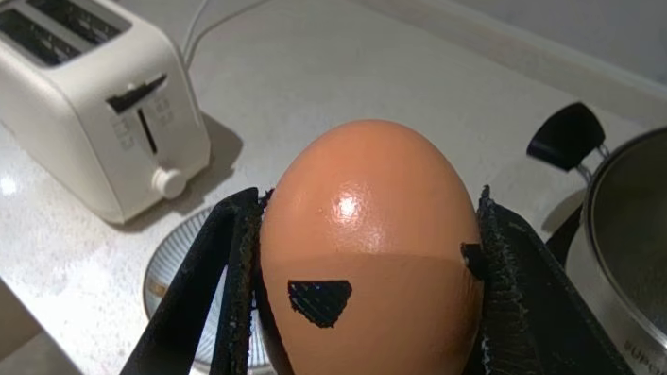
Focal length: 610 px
> 200 centimetres: is the point at (635, 76) farther than that from the camera? True or false?
false
> Looking at this photo, what's the depth of the egg at pixel (367, 272) (centimetres)? Reply in plain English.
The distance between the lens and the egg at pixel (367, 272) is 9.1 centimetres.
> Work out how far the point at (519, 132) is from the camera's viewpoint. Report lengths in centimetres. Reply in plain English.
In this image, the depth of the point at (519, 132) is roughly 68.1 centimetres.
> How far into the scene is the point at (113, 61), counting from the camera (centimetres)? Reply in plain English.
Looking through the camera, the point at (113, 61) is about 51.2 centimetres away.
> Which one is more in the foreground, the point at (632, 21) or the point at (440, 373)? Reply in plain English.
Between the point at (632, 21) and the point at (440, 373), the one that comes first in depth is the point at (440, 373).
> Is the point at (93, 116) farther from the camera than the point at (195, 145), or is it the other way around? Reply in plain English.
Ranking the point at (93, 116) and the point at (195, 145) by depth, the farther comes out as the point at (195, 145).
> Calculate the distance from the point at (195, 145) to the egg at pixel (367, 272). Report lengths in centimetres. Reply in plain English.
From the point at (195, 145) to the egg at pixel (367, 272) it is 52.2 centimetres.
